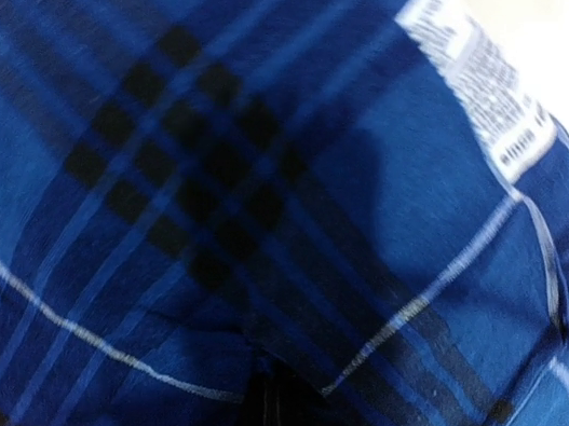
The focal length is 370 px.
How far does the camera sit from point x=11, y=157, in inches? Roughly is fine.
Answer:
about 3 in
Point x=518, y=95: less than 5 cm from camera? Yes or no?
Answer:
no
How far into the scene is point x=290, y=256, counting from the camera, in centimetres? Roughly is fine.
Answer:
about 9 cm
